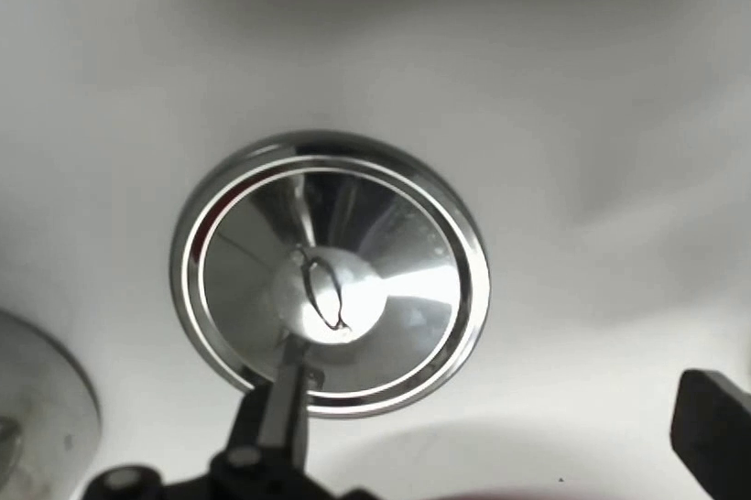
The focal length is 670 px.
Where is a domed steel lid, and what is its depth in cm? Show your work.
Position in the image: (330, 259)
Opposite edges: (182, 217), (480, 328)
Apparent span = √((480 - 182)² + (328 - 217)²) = 318 px
Physical span ≈ 9.8 cm
Depth = focal length · physical span / apparent span = 670 · 9.8 / 318 = 20.6 cm
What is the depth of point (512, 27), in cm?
16.9
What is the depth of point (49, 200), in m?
0.201
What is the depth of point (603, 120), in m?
0.180
